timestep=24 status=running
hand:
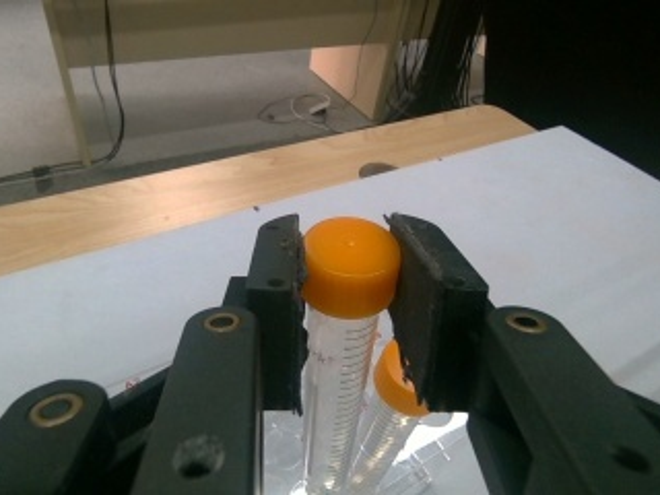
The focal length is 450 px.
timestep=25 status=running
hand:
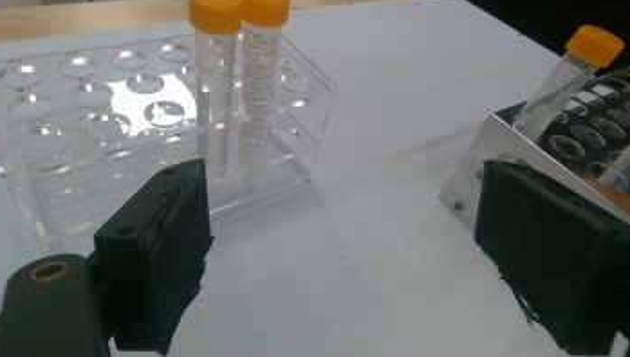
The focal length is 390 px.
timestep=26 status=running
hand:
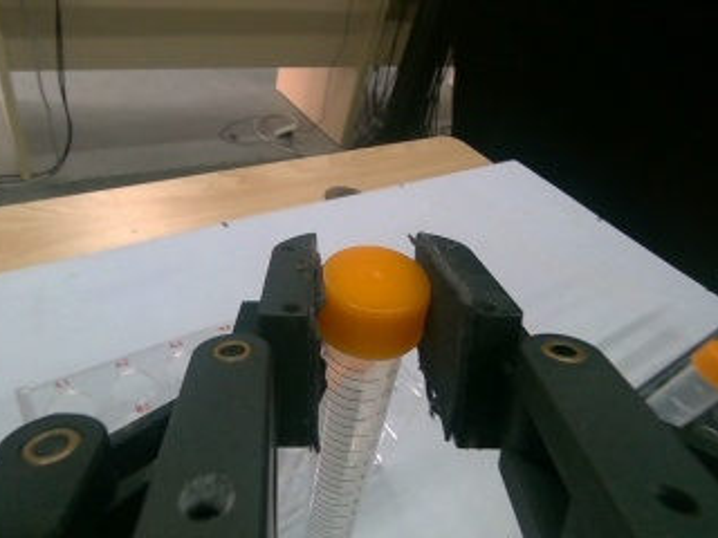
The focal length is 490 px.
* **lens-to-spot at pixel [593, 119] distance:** 1.15 m
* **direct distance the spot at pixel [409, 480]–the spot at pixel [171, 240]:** 0.24 m
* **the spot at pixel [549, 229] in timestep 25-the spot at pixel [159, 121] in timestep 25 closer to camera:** the spot at pixel [549, 229] in timestep 25
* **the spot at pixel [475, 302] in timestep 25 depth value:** 0.22 m
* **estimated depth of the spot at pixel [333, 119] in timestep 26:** 1.95 m
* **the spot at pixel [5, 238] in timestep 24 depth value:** 0.31 m
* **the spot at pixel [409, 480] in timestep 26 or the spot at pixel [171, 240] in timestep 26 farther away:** the spot at pixel [171, 240] in timestep 26
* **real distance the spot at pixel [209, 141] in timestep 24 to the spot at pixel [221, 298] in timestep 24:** 1.47 m
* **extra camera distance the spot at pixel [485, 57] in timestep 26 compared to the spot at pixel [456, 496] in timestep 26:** 1.10 m
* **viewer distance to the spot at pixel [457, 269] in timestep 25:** 0.23 m
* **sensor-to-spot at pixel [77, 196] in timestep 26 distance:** 0.40 m
